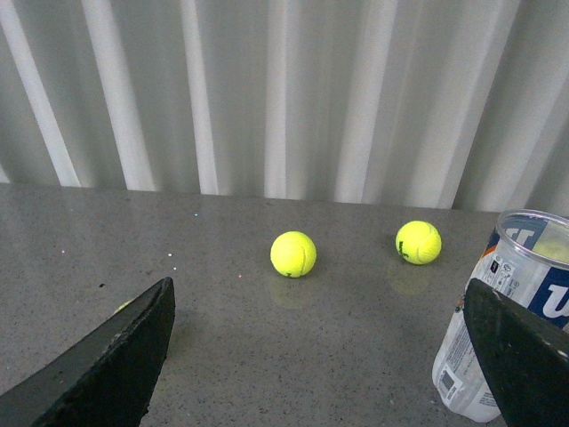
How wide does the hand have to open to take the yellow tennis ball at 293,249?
~6.7 cm
